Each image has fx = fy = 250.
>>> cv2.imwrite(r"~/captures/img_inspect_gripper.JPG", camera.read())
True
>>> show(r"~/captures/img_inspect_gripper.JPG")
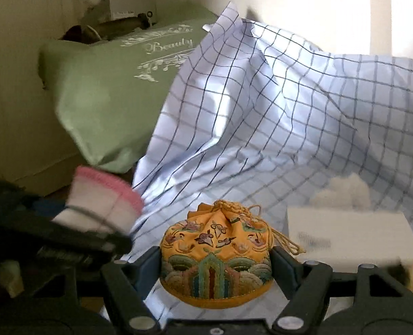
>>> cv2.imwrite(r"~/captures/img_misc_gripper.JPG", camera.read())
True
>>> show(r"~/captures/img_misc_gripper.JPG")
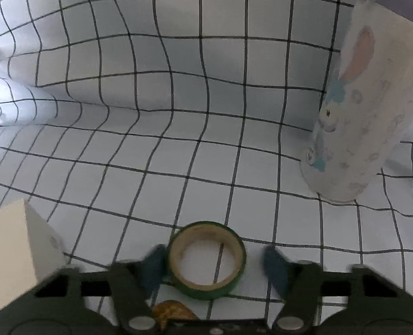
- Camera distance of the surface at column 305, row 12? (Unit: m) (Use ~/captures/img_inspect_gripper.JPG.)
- The photo places the surface at column 305, row 12 at a depth of 0.467 m.
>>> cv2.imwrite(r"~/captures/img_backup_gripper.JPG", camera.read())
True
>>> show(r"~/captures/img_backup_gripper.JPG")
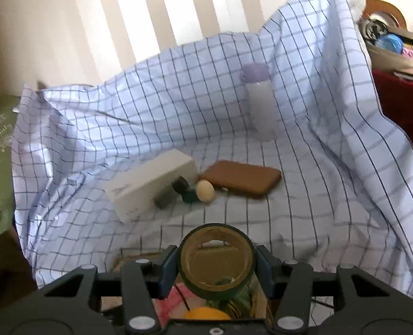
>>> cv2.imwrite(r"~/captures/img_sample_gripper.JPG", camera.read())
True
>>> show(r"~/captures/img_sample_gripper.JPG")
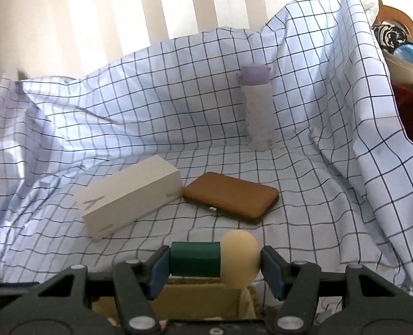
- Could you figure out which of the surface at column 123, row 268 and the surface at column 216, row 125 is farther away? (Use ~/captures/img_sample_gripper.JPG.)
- From the camera's viewpoint, the farther of the surface at column 123, row 268 and the surface at column 216, row 125 is the surface at column 216, row 125.
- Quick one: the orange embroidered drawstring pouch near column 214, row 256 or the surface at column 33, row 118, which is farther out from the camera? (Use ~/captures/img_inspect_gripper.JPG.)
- Of the surface at column 33, row 118 and the orange embroidered drawstring pouch near column 214, row 256, the more remote from the camera is the surface at column 33, row 118.
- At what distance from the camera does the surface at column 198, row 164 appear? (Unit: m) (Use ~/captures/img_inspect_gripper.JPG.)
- The photo places the surface at column 198, row 164 at a depth of 0.451 m.
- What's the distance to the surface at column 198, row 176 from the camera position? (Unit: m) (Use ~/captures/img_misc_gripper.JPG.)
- The surface at column 198, row 176 appears at a camera distance of 0.206 m.
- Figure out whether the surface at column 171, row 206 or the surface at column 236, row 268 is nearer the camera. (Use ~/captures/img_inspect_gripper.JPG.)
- Between the surface at column 171, row 206 and the surface at column 236, row 268, the nearer to the camera turns out to be the surface at column 236, row 268.
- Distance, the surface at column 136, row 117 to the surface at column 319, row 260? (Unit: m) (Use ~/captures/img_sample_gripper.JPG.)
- The actual distance between the surface at column 136, row 117 and the surface at column 319, row 260 is close to 0.515 m.
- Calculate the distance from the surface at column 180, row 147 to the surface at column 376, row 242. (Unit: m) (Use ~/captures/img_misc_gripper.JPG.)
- The surface at column 376, row 242 lies at a distance from the surface at column 180, row 147 of about 0.186 m.
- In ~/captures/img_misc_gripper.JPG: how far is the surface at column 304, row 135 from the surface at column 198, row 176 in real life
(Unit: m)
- The actual distance between the surface at column 198, row 176 and the surface at column 304, row 135 is close to 0.111 m.
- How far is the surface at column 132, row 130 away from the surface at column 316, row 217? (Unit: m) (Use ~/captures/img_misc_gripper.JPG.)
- A straight line from the surface at column 132, row 130 to the surface at column 316, row 217 would be 0.184 m long.
